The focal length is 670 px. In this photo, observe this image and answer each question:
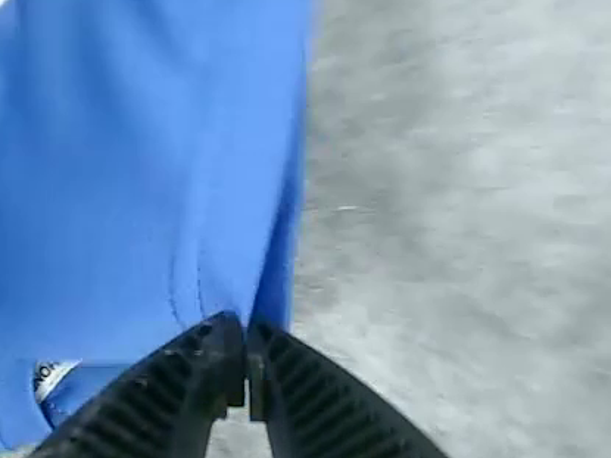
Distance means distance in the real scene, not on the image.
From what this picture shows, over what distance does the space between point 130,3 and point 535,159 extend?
12.9cm

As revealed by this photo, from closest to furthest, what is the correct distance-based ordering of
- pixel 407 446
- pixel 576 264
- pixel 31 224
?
pixel 407 446 → pixel 31 224 → pixel 576 264

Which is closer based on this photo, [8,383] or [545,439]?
[8,383]

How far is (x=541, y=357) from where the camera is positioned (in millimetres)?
237

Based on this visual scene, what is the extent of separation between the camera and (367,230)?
0.217 meters

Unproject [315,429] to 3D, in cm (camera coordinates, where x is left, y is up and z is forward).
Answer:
(-0.2, -3.1, 10.3)

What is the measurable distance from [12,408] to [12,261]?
0.159 feet

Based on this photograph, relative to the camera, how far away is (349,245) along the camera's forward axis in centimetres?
21.9

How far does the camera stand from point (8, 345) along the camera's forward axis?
0.651ft

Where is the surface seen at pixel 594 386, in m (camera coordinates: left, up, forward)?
(-0.103, -0.056, 0.242)

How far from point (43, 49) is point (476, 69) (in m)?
0.123

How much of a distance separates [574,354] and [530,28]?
11.3cm

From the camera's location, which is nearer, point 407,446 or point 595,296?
point 407,446

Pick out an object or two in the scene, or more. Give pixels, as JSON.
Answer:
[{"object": "blue shirt", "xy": [119, 164]}]

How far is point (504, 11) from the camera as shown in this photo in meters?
0.198

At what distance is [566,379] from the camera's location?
240 mm

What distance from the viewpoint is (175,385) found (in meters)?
0.108

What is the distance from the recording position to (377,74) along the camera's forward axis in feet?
0.660
